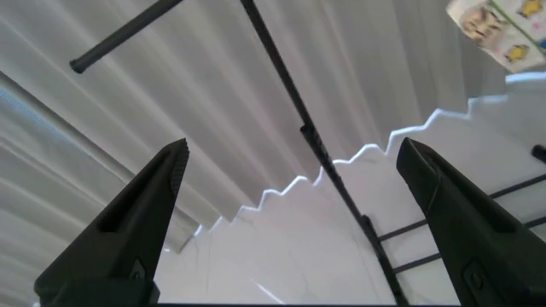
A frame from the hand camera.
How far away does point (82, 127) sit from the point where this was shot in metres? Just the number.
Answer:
1.17
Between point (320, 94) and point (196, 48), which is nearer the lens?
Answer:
point (196, 48)
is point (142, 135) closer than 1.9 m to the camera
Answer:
Yes.
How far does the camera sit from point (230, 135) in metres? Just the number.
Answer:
1.32
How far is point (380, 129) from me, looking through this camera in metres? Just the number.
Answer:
1.39
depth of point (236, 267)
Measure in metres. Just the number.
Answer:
1.40
